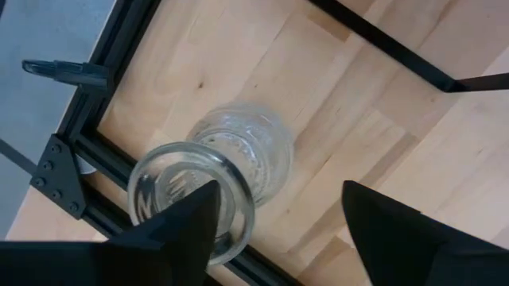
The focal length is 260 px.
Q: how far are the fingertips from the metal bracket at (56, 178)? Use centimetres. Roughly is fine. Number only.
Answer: 24
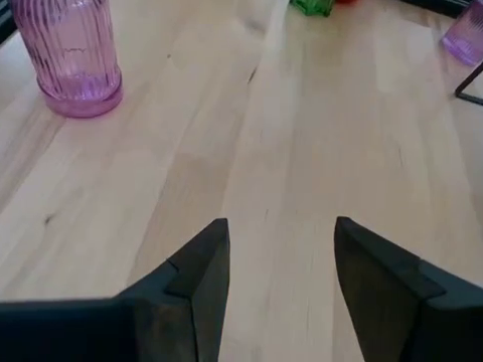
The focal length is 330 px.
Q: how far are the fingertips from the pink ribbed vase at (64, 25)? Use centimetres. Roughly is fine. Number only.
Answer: 20
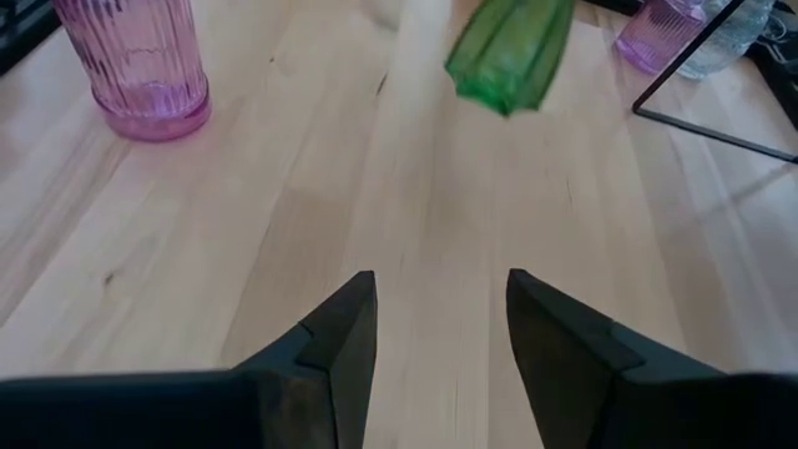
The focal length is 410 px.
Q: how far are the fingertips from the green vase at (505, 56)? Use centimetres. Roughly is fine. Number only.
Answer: 17
